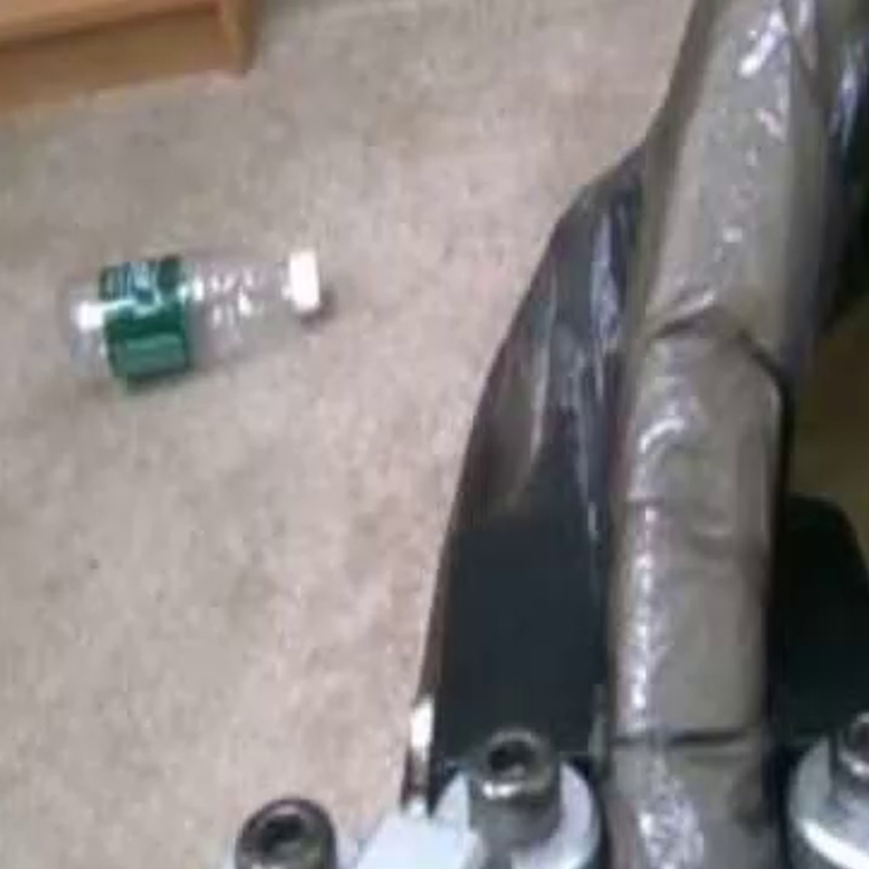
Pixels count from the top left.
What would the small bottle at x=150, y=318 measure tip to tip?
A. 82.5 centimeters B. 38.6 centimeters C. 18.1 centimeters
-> C. 18.1 centimeters
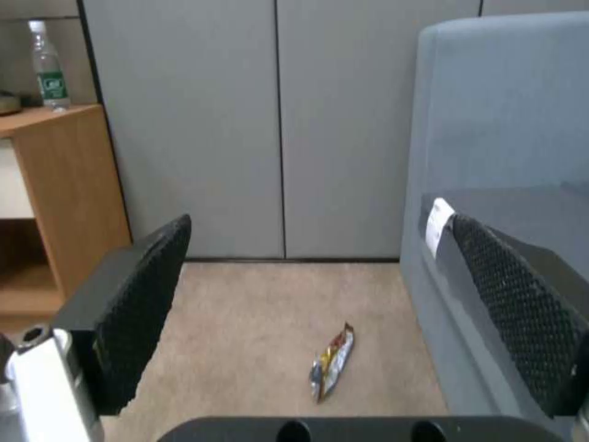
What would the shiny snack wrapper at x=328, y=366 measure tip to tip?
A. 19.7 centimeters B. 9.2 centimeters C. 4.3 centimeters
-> A. 19.7 centimeters
